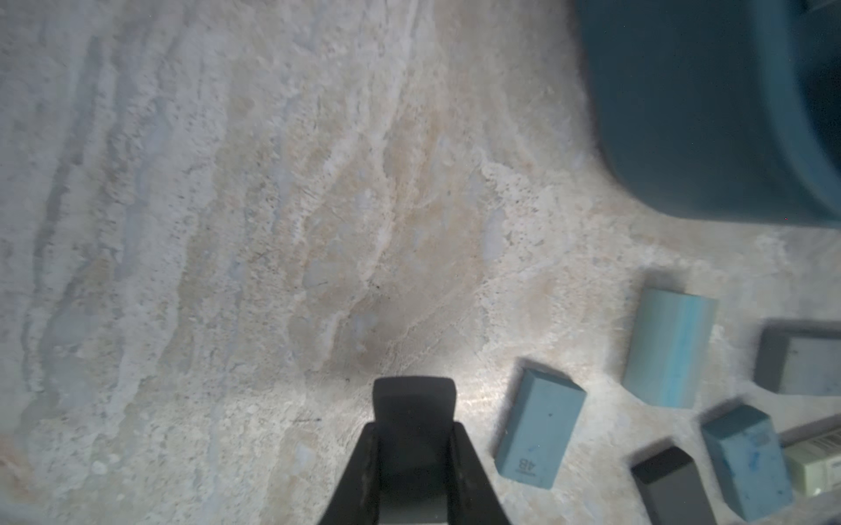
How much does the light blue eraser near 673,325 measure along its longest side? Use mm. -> about 44 mm
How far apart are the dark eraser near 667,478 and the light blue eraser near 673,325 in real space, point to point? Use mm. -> about 67 mm
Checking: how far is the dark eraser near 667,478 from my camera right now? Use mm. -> about 129 mm
